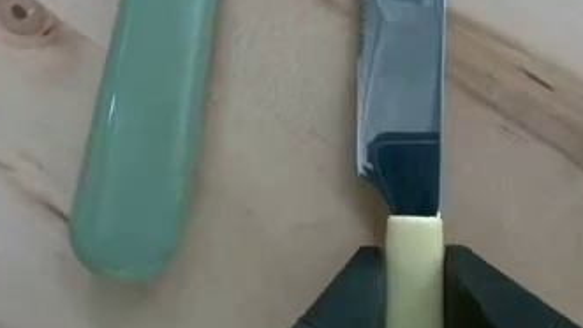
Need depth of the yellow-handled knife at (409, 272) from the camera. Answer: 101 millimeters
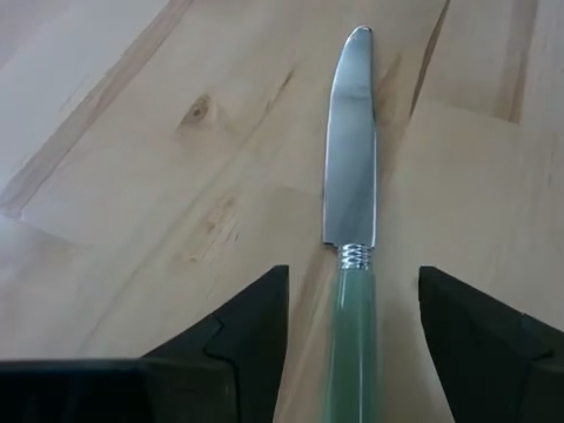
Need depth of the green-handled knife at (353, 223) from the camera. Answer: 132 millimeters
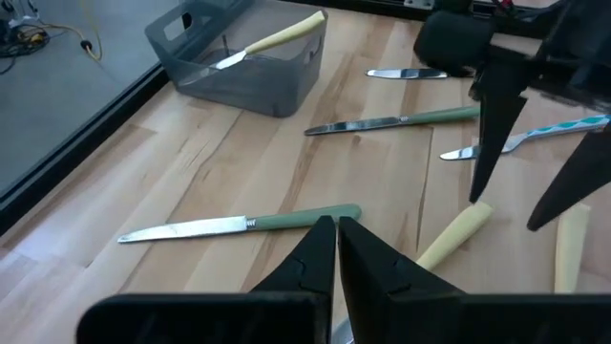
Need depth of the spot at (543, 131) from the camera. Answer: 358 millimeters
